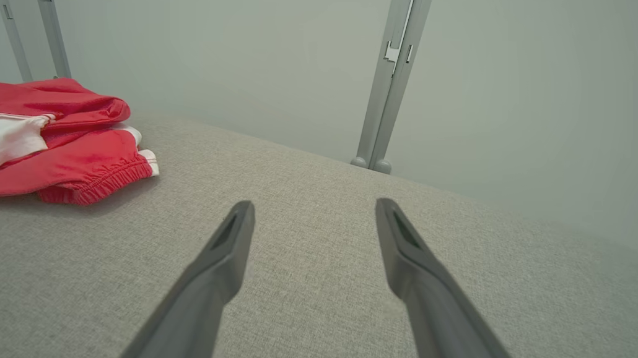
What's the distance to the garment near 18,142 from the camera position?
1) 277mm 2) 65mm 3) 134mm 4) 32mm
1) 277mm
distance the spot at pixel 77,96 and the garment near 18,142
1) 141mm 2) 223mm 3) 89mm
3) 89mm
I need to know: is the spot at pixel 75,339 nearer the camera than the spot at pixel 152,272 is?
1) No 2) Yes
2) Yes
